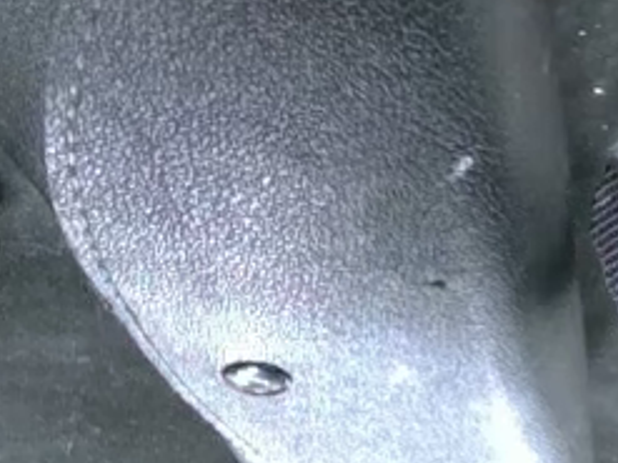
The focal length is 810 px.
lens-to-pixel [531, 374] distance (m) = 0.112
estimated depth of pixel [329, 444] (m) = 0.122
pixel [188, 349] range from camera (m) = 0.108
camera range to pixel [476, 326] (m) = 0.100
distance camera to pixel [93, 259] (m) = 0.095
